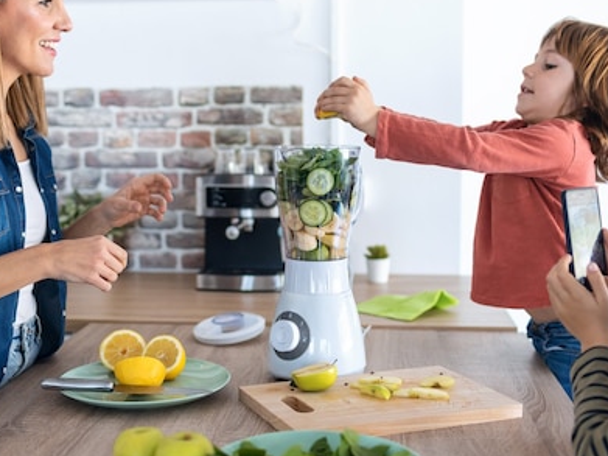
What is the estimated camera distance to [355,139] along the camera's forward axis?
2909mm

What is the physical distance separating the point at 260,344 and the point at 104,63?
140cm

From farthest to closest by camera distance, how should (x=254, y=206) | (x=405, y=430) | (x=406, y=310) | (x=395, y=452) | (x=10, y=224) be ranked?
(x=254, y=206) → (x=406, y=310) → (x=10, y=224) → (x=405, y=430) → (x=395, y=452)

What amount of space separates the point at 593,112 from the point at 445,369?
0.71 metres

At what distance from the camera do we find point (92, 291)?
2.72 meters

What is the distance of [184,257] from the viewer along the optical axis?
305cm

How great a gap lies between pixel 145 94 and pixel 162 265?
56 centimetres

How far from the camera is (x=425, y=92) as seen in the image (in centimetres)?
287

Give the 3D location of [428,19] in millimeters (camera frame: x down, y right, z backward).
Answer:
(-632, 377, -2854)

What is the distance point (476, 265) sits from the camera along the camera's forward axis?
6.78 ft

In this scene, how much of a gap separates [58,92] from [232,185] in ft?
2.40

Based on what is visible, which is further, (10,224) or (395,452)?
(10,224)

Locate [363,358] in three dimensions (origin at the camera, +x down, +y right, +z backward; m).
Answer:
(0.23, 0.10, -1.66)

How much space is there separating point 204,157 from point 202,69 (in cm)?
28

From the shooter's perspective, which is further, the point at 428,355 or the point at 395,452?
the point at 428,355

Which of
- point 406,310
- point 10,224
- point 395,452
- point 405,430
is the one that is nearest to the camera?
point 395,452

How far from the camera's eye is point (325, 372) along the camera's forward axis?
1.49m

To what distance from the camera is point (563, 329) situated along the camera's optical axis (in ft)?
6.02

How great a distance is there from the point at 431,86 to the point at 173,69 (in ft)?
2.66

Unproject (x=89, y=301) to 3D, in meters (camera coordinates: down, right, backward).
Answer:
(0.20, -0.59, -2.57)

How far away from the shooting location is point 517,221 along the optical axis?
2.01m

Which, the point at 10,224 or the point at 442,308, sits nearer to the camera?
the point at 10,224

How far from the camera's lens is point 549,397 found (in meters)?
1.56
